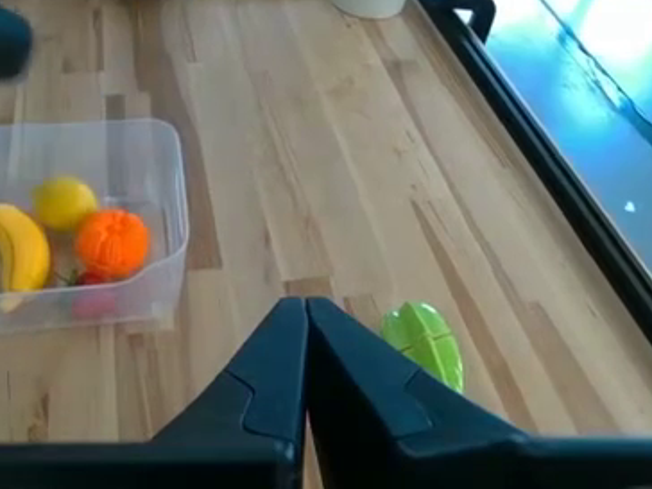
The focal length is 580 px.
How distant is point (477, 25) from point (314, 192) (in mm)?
387

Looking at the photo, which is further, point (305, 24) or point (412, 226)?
point (305, 24)

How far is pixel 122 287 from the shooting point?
1.252 ft

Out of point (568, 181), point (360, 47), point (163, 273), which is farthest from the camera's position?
point (360, 47)

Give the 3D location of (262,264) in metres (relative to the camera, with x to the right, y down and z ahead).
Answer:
(-0.053, 0.016, 0.473)

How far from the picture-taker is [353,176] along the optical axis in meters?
0.551

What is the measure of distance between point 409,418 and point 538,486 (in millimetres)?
28

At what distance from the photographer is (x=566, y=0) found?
9.592 feet

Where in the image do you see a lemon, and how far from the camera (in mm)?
(67, 201), 425 mm

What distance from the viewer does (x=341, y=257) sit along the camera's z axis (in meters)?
0.490

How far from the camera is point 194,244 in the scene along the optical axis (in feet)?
1.546

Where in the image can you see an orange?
(113,239)

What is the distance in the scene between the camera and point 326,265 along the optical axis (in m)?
0.483

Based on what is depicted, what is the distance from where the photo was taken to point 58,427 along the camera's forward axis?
1.195ft

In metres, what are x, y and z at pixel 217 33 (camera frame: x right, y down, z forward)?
(-0.127, -0.247, 0.661)

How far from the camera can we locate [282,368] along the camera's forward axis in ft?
0.249

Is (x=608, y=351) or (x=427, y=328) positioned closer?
(x=427, y=328)

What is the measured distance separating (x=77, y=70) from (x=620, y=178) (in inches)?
81.76

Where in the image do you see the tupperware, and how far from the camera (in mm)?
(31, 248), 399 mm

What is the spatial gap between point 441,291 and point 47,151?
34.1 centimetres
